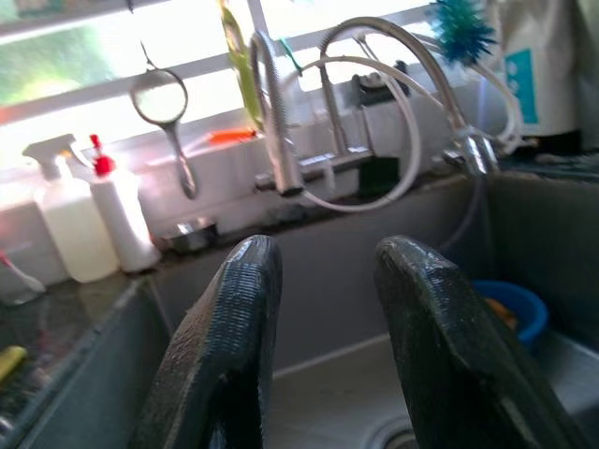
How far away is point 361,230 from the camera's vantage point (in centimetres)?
55.5

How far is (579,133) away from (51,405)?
635 millimetres

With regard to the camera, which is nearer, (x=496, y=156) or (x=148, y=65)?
(x=496, y=156)

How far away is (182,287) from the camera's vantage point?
20.66 inches

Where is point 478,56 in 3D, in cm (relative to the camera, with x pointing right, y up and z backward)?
(19.7, 18.6, -41.1)

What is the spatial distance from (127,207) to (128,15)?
0.924 ft

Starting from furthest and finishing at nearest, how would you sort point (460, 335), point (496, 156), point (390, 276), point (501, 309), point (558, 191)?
1. point (501, 309)
2. point (558, 191)
3. point (496, 156)
4. point (390, 276)
5. point (460, 335)

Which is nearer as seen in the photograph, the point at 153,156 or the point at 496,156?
the point at 496,156

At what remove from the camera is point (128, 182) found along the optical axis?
1.691 ft

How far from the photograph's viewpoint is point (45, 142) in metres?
0.501

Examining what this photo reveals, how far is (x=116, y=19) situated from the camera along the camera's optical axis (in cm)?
52.9

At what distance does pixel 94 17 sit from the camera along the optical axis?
52.2cm

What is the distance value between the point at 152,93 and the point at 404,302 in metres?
0.566

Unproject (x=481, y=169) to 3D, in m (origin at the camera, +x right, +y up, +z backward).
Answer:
(0.188, 0.055, -0.386)

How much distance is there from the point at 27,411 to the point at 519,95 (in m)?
0.668

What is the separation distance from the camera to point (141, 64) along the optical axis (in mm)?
546

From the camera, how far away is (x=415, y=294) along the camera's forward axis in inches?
2.83

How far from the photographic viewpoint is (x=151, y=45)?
0.545m

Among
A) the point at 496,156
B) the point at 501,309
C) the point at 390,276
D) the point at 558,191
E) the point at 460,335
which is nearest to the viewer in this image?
the point at 460,335

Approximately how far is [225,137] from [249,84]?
0.105 metres

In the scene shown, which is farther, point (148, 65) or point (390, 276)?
point (148, 65)

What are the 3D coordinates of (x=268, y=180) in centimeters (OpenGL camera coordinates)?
(-5.0, 6.1, -53.4)

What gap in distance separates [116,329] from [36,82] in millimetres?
396
